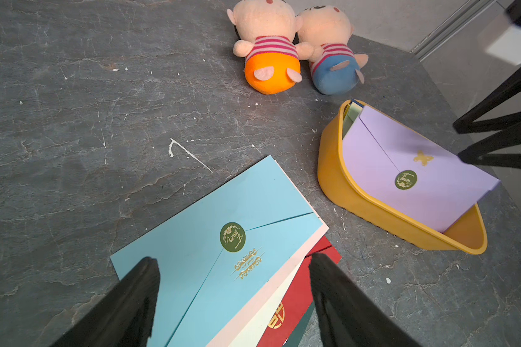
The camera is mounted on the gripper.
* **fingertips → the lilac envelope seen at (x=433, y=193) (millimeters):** 365
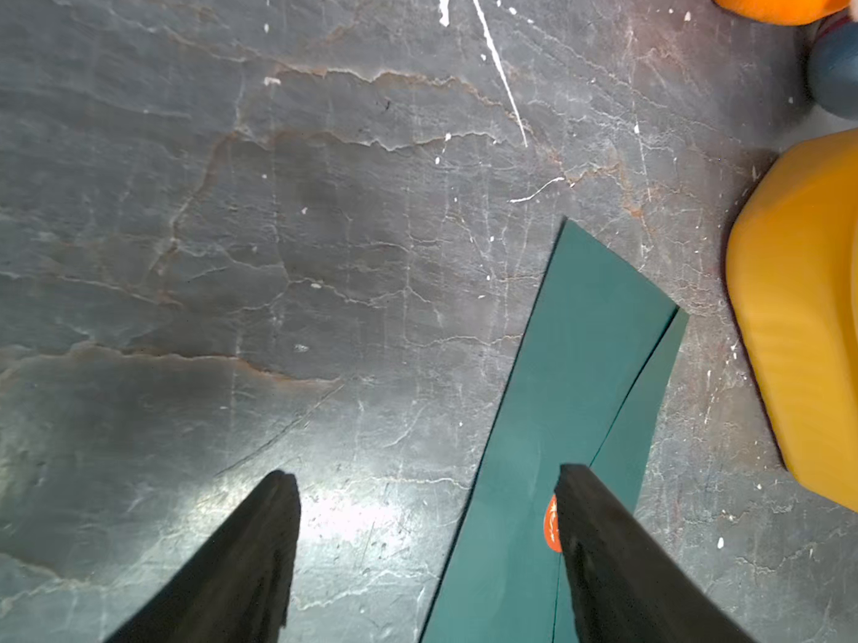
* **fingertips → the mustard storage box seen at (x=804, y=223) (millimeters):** 234
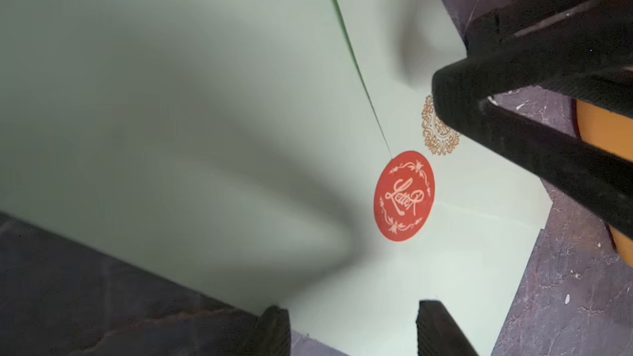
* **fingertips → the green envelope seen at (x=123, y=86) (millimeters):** 80
